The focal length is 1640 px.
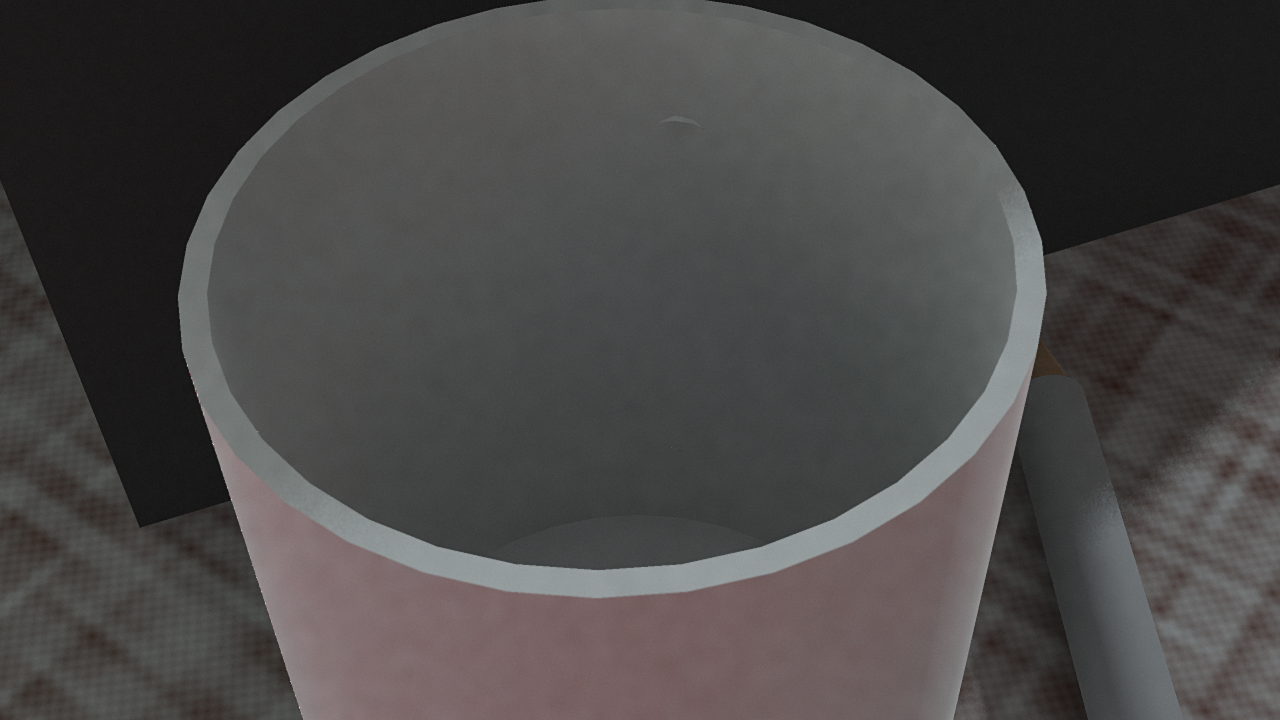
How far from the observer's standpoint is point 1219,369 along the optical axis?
1.006ft

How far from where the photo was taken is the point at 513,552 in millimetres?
276

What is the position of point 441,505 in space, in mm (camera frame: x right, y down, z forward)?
(-31, 23, 259)

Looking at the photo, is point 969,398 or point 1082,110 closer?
point 969,398

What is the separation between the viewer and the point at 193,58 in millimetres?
226

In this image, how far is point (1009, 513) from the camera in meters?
0.285

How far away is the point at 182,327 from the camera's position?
0.169m

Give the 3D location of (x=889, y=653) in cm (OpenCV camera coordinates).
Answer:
(2.6, 3.0, 16.9)

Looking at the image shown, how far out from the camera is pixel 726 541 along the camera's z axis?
0.277m

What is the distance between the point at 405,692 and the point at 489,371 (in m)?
0.086

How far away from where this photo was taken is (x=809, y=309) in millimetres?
232

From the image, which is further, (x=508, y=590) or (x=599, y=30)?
(x=599, y=30)

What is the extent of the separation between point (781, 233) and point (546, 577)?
91mm

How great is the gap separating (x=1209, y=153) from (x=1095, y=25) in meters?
0.053

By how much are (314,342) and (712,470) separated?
8.1 cm

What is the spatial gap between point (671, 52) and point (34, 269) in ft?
0.580

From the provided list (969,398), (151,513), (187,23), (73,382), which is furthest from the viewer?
(73,382)

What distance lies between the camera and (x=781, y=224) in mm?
224

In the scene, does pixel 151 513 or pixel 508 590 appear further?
pixel 151 513

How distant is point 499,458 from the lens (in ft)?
0.858

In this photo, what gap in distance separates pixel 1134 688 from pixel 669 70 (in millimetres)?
116

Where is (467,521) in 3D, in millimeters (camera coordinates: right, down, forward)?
(-28, 26, 267)

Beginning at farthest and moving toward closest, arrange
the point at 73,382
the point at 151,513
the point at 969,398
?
the point at 73,382 → the point at 151,513 → the point at 969,398
